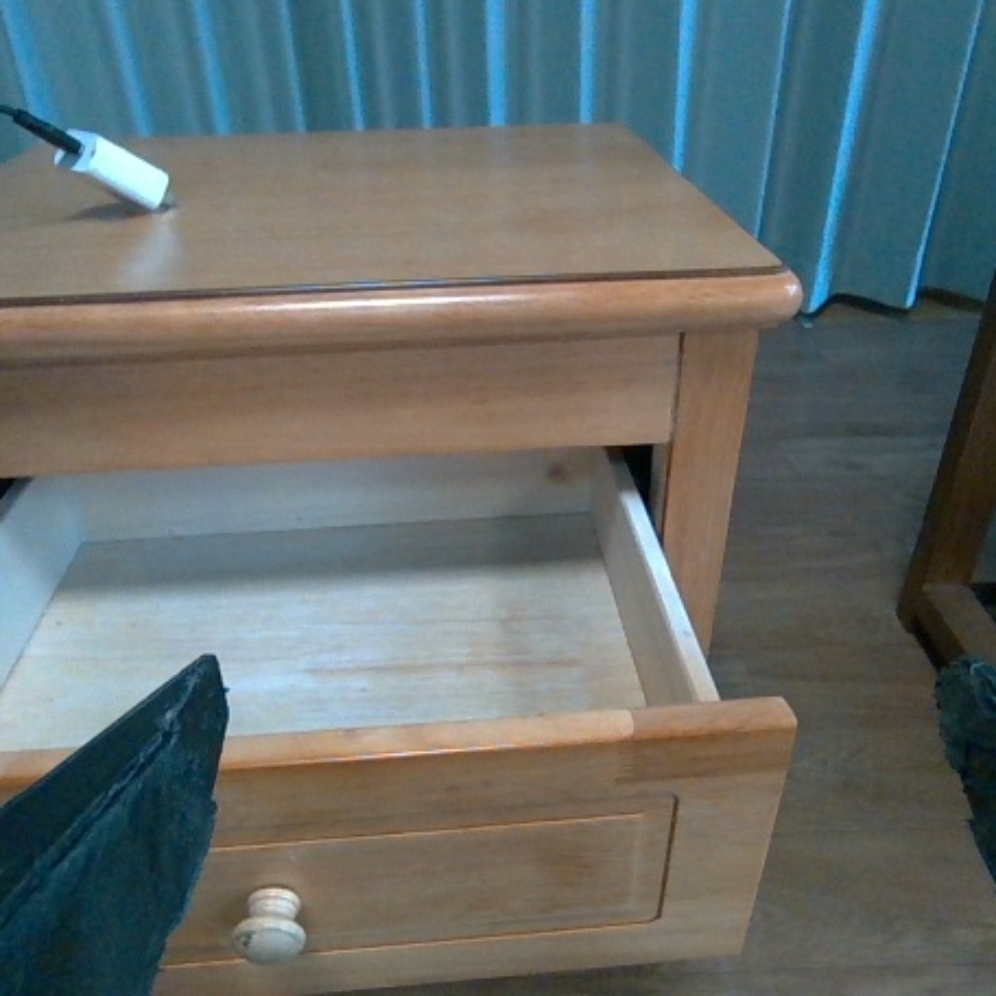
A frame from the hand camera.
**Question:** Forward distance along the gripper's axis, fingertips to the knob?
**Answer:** Close to 10.2 centimeters.

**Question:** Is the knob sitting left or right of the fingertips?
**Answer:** Easy: left.

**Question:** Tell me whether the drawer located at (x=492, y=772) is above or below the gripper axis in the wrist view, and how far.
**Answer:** Estimate: 15.9 centimeters down.

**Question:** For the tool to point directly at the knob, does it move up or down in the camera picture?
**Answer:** Nudge it down.

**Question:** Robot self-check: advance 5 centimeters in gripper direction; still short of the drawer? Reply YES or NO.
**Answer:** YES

